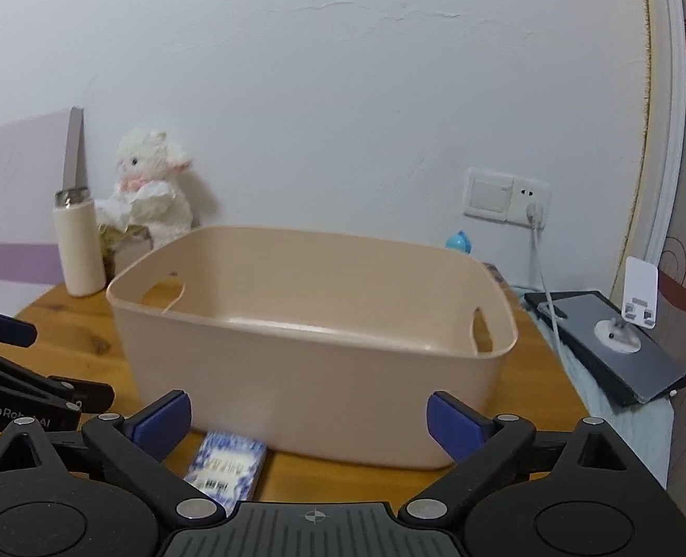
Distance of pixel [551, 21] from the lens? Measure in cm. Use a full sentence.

The range from the camera to pixel [551, 21] is 53.1 cm.

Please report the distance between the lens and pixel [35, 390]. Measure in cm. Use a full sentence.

Measured from the camera, pixel [35, 390] is 12.3 cm away.

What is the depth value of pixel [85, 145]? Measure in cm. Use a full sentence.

The estimated depth of pixel [85, 145] from the camera is 66.8 cm.

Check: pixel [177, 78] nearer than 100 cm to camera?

yes

